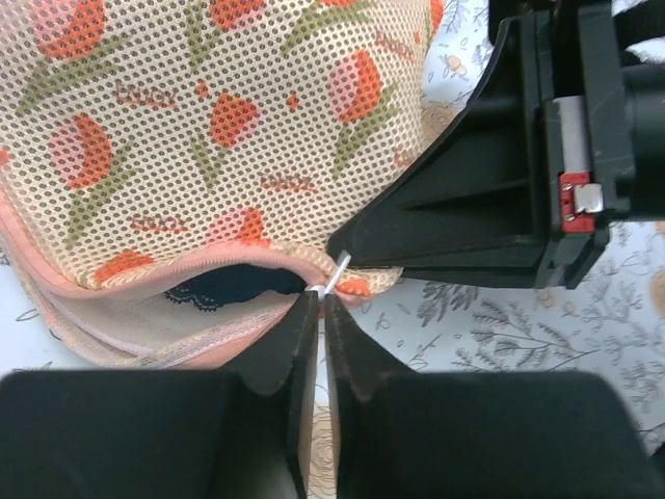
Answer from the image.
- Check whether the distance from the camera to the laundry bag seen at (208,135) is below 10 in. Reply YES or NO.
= YES
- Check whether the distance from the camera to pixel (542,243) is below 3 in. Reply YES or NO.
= NO
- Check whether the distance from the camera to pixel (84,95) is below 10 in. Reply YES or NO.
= YES
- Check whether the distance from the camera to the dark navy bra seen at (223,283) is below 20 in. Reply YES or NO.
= YES
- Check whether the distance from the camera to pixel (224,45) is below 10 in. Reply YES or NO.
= YES
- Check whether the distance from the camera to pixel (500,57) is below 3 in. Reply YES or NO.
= NO
